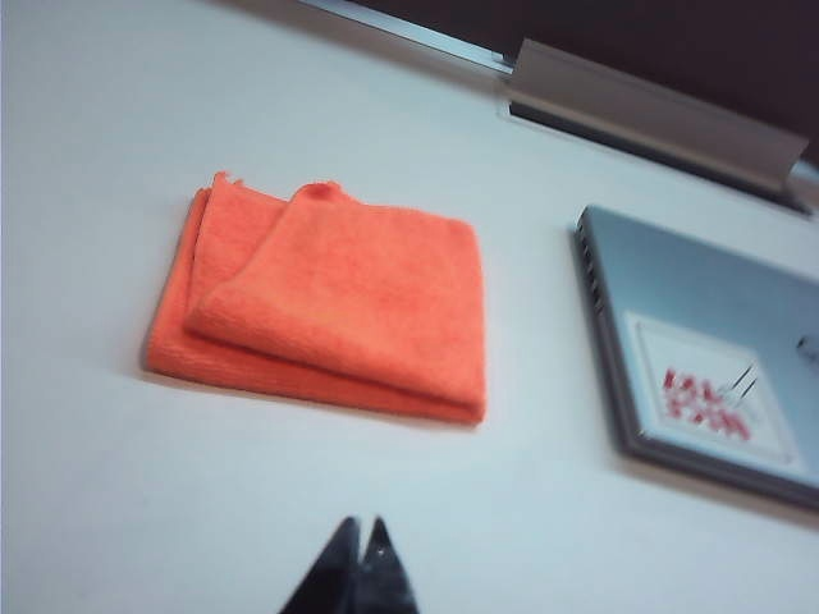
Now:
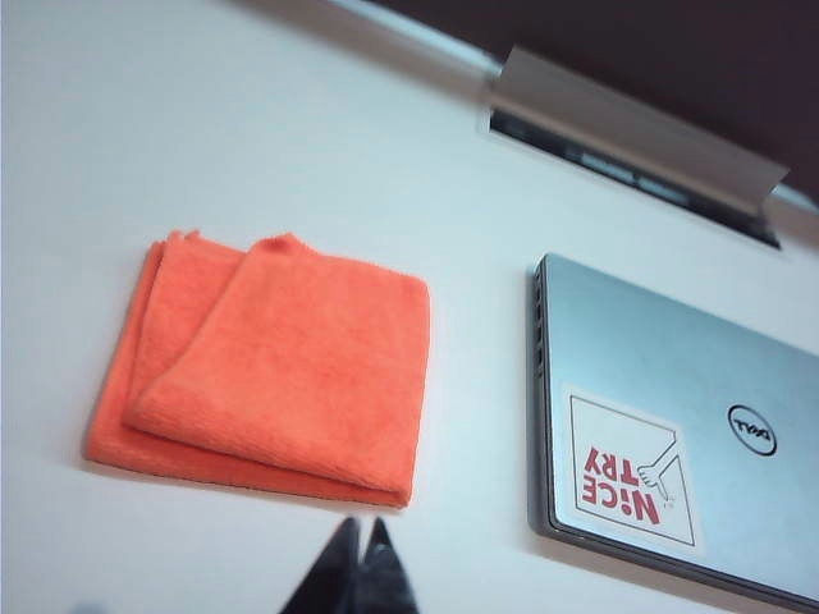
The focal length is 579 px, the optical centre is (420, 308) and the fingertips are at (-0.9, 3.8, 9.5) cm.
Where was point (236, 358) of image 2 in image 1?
[292, 281]
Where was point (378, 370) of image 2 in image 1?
[435, 297]
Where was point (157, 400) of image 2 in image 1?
[220, 298]
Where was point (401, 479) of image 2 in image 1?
[474, 390]
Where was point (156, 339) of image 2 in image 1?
[211, 262]
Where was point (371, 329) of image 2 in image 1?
[423, 263]
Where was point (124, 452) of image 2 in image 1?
[186, 356]
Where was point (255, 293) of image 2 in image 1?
[304, 229]
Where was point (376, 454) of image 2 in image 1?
[446, 367]
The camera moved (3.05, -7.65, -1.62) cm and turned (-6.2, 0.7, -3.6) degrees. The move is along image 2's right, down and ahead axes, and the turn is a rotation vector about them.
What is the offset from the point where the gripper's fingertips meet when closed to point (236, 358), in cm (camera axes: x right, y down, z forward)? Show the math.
In image 1: (292, 281)
Lens distortion: small
Without the rotation = (292, 281) rotated by (6.2, -0.7, 3.6) degrees = (287, 209)
Disparity in y = 209 - 358 = -149 px
Pixels from centre = 209 - 308 = -99 px
Depth = (focal length * move down - pixels from centre * move ahead) / disparity = (579 * (-7.65) - (-99) * (-1.62)) / (-149) = (-4429.35 - 160.38) / (-149) = -4589.73 / (-149) = 30.8 cm
Right of the camera = (x - centre x) * depth / focal length = (236 - 420) * 30.8 / 579 = -9.8 cm
Down from the camera = (y - centre y) * depth / focal length = (358 - 308) * 30.8 / 579 = 2.7 cm
From the fingertips = (right, down, depth) - fingertips = (-9.8, 2.7, 30.8) - (-0.9, 3.8, 9.5) = (-8.9, -1.1, 21.3) cm
Would closing now pinch that exact spot? no
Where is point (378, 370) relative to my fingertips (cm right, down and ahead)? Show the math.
In image 1: (435, 297)
Lens distortion: small
Without the rotation = (435, 297) rotated by (6.2, -0.7, 3.6) degrees = (431, 235)
Disparity in y = 235 - 370 = -135 px
Pixels from centre = 235 - 308 = -73 px
Depth = (focal length * move down - pixels from centre * move ahead) / disparity = (579 * (-7.65) - (-73) * (-1.62)) / (-135) = (-4429.35 - 118.26) / (-135) = -4547.61 / (-135) = 33.7 cm
Right of the camera = (x - centre x) * depth / focal length = (378 - 420) * 33.7 / 579 = -2.4 cm
Down from the camera = (y - centre y) * depth / focal length = (370 - 308) * 33.7 / 579 = 3.6 cm
From the fingertips = (right, down, depth) - fingertips = (-2.4, 3.6, 33.7) - (-0.9, 3.8, 9.5) = (-1.5, -0.2, 24.2) cm
Would closing now pinch that exact spot? no
